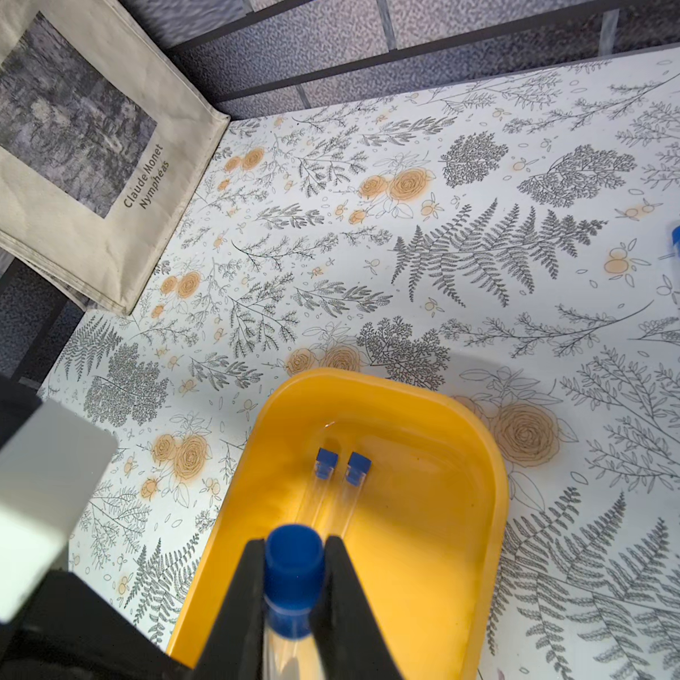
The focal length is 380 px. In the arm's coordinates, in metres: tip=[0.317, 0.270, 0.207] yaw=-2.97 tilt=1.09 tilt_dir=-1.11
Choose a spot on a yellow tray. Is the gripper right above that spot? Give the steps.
Yellow tray: at (425, 532)
Spot straight below the gripper: (290, 560)
Offset right in the picture ≈ -0.002 m
Offset up in the picture ≈ 0.027 m
Picture right, in the arm's axes = (cos(yaw), sin(yaw)) = (cos(-2.97), sin(-2.97)) = (-0.985, -0.171)
Picture up, in the arm's axes = (-sin(yaw), cos(yaw)) = (0.171, -0.985)
Move = offset right × picture right + offset up × picture up = -0.002 × (-0.985, -0.171) + 0.027 × (0.171, -0.985) = (0.007, -0.026) m
Goal = tip + move = (0.317, 0.270) + (0.007, -0.026) = (0.324, 0.244) m
Distance to move = √(0.007² + (-0.026)²) = 0.027 m
Lined up (within 0.02 m)? 0.027 ≥ 0.02, so no
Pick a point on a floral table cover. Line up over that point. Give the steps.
Floral table cover: at (428, 239)
Spot straight below the gripper: (290, 560)
Offset right in the picture ≈ 0.040 m
Offset up in the picture ≈ 0.255 m
Picture right, in the arm's axes = (cos(yaw), sin(yaw)) = (cos(-2.97), sin(-2.97)) = (-0.985, -0.171)
Picture up, in the arm's axes = (-sin(yaw), cos(yaw)) = (0.171, -0.985)
Move = offset right × picture right + offset up × picture up = 0.040 × (-0.985, -0.171) + 0.255 × (0.171, -0.985) = (0.004, -0.258) m
Goal = tip + move = (0.317, 0.270) + (0.004, -0.258) = (0.321, 0.012) m
Distance to move = √(0.004² + (-0.258)²) = 0.258 m
Lined up before moving (within 0.02 m)? 0.258 ≥ 0.02, so no
